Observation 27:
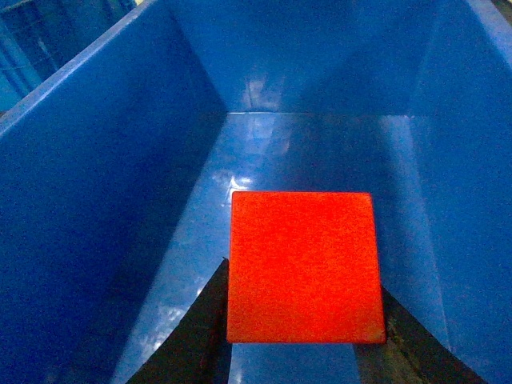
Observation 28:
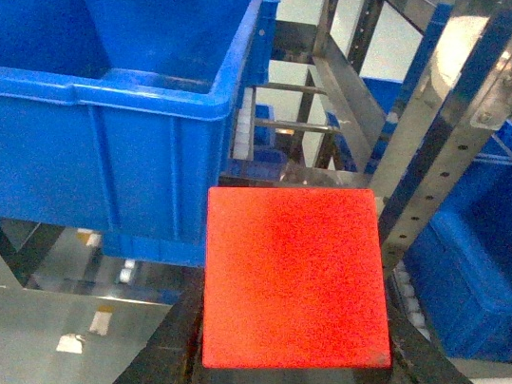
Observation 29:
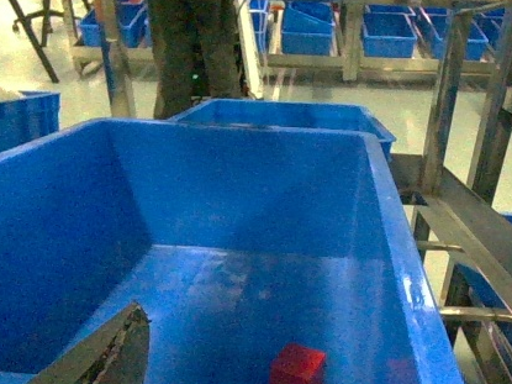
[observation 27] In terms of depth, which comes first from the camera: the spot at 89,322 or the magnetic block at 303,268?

The magnetic block at 303,268

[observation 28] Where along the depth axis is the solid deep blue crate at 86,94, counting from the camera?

10.7 inches

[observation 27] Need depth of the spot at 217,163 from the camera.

16.7 inches

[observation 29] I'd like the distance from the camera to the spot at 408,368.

7.7 inches

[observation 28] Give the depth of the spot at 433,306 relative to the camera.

30.1 inches

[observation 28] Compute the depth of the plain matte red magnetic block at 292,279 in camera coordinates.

2.9 inches

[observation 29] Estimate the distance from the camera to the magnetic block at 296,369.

14.8 inches

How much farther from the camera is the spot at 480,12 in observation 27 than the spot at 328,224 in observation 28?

7.1 inches

